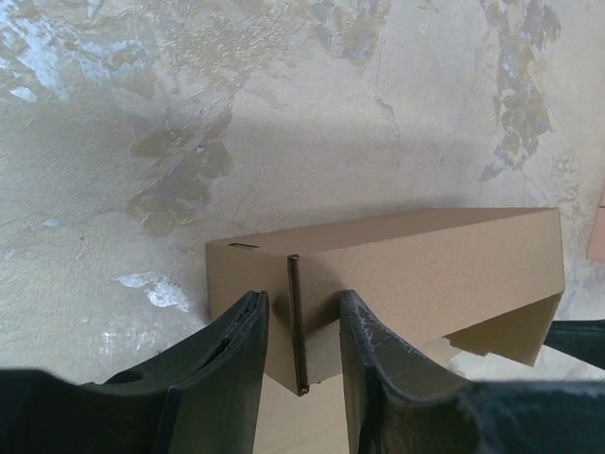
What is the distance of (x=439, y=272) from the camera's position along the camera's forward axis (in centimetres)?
17.4

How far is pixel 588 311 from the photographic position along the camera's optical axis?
499 millimetres

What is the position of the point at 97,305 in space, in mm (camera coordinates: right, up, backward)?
(-95, -37, -193)

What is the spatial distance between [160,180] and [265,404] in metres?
0.150

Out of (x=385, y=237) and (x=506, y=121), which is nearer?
(x=385, y=237)

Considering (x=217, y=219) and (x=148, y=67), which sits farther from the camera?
(x=217, y=219)

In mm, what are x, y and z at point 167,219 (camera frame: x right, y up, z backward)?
(-66, 3, -203)

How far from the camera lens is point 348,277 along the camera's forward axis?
0.501 ft

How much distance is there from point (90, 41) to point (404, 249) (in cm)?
15.7

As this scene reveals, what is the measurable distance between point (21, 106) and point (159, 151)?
54mm

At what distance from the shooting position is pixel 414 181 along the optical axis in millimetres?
290

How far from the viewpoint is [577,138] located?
1.343 feet

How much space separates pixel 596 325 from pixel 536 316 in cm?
3.2

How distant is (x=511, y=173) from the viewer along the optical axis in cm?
35.4

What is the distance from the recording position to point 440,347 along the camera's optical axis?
334 mm

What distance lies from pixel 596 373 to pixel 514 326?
16.79 inches

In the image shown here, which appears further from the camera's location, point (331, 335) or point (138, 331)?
point (138, 331)

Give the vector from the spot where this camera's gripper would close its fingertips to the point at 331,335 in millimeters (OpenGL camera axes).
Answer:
(11, -14, -2)

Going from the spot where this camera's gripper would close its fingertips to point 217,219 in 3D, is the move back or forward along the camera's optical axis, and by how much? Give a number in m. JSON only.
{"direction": "forward", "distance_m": 0.068}

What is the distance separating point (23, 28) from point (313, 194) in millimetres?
153

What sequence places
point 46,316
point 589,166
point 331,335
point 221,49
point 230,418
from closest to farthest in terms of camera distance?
point 230,418 → point 331,335 → point 46,316 → point 221,49 → point 589,166

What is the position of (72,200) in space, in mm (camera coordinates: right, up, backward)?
(-100, 12, -180)

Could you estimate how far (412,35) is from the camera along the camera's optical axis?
0.878ft

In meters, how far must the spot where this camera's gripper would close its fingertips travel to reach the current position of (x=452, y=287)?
0.073

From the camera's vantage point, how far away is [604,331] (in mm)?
224

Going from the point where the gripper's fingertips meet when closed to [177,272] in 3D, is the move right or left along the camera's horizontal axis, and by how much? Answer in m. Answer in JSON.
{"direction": "left", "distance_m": 0.064}

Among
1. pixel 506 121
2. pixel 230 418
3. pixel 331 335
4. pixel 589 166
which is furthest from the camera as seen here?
pixel 589 166
